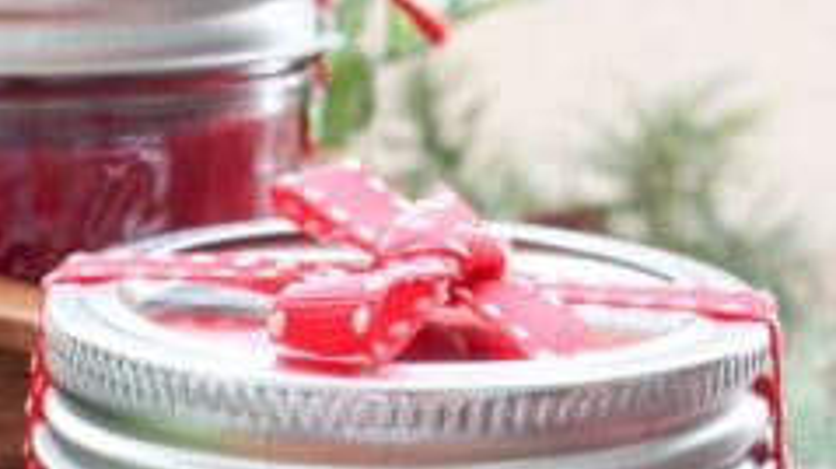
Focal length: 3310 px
The silver metal lid at (404,421) sits 318 millimetres from the camera.
Along the camera's viewing axis, the jar of cranberry apple butter at (19,78) is 383 millimetres out.
The spot at (183,456) lies at roughly 327 millimetres from the camera.
Relative to the spot at (162,211), the spot at (697,173) is further back by 155 millimetres.
distance from the silver metal lid at (404,421) to the jar of cranberry apple butter at (19,78) is roughly 86 millimetres
From the look of it, the spot at (267,467) is 322 millimetres from the camera.
